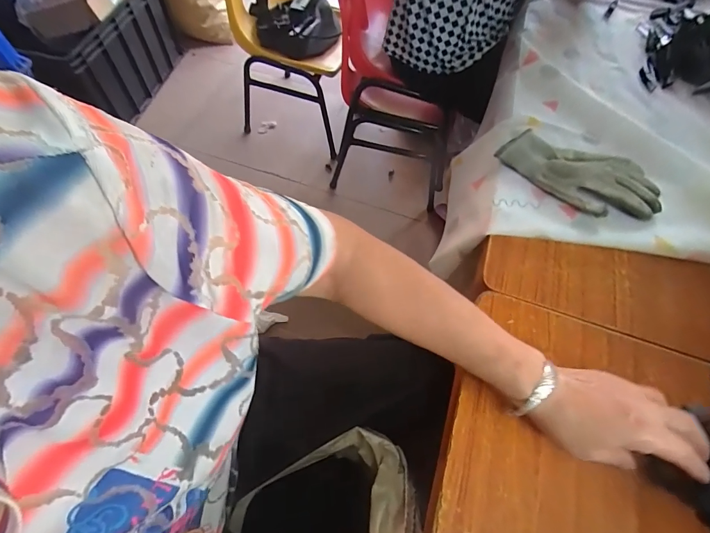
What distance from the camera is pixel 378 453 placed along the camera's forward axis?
459 millimetres

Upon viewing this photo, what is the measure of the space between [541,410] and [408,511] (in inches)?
8.47

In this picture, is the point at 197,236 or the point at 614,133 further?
the point at 614,133

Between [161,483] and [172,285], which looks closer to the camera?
[172,285]

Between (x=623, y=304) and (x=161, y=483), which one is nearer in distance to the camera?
(x=161, y=483)

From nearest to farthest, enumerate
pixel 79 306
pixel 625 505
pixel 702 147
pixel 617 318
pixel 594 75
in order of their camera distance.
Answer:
pixel 79 306 → pixel 625 505 → pixel 617 318 → pixel 702 147 → pixel 594 75

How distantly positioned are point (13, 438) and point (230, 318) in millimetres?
119

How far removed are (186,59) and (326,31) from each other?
0.723 meters

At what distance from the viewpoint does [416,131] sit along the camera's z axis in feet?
3.226

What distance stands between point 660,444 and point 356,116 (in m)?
0.910

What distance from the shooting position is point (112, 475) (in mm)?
223

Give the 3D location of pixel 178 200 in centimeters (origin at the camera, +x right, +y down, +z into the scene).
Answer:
(-9.4, -3.5, 19.1)

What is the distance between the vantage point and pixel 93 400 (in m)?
0.192

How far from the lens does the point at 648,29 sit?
0.713m

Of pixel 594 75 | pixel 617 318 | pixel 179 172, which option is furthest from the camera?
pixel 594 75

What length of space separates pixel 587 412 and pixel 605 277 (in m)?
0.209

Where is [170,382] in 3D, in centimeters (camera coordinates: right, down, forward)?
(-12.7, 8.0, 24.8)

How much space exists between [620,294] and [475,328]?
0.790ft

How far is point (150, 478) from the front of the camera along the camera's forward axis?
23.9cm

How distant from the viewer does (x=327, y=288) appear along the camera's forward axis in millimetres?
343

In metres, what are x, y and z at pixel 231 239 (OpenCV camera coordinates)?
(-0.077, -0.016, 0.222)

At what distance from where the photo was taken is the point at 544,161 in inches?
19.96

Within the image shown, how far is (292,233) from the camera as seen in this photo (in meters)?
0.267
